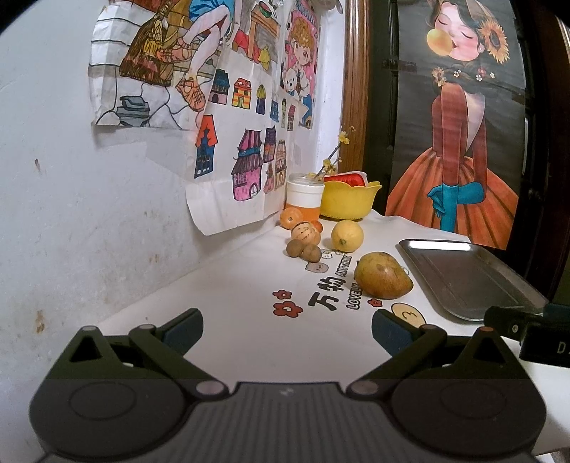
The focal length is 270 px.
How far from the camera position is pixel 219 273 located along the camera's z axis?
0.33 meters

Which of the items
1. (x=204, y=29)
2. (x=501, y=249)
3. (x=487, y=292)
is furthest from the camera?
(x=501, y=249)

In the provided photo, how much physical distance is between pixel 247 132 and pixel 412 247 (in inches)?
15.02

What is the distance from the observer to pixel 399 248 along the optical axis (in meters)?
0.49

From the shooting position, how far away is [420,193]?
3.037 feet

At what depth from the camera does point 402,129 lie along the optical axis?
2.848 feet

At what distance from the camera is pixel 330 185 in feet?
1.96

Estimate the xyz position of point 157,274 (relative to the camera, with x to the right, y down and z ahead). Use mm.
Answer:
(-146, 30, 271)

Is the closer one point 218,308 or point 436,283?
point 218,308

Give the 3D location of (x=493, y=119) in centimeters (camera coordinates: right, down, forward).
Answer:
(82.7, -51.3, 72.4)

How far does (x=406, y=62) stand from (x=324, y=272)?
957 millimetres

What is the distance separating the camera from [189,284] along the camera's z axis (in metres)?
0.29

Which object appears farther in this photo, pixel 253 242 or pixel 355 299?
pixel 253 242

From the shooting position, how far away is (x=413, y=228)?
668 millimetres

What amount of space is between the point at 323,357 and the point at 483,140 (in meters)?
1.07

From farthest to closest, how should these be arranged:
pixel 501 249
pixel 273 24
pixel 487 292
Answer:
pixel 501 249 → pixel 273 24 → pixel 487 292

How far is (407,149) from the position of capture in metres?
0.89

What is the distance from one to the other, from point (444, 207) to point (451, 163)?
0.595 feet

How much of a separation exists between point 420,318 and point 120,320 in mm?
315

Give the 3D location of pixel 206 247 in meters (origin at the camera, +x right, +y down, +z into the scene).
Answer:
(-0.111, 0.000, 0.352)

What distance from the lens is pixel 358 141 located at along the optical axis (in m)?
0.75

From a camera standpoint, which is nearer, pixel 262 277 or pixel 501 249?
pixel 262 277

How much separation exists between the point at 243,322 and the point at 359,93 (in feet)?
2.48
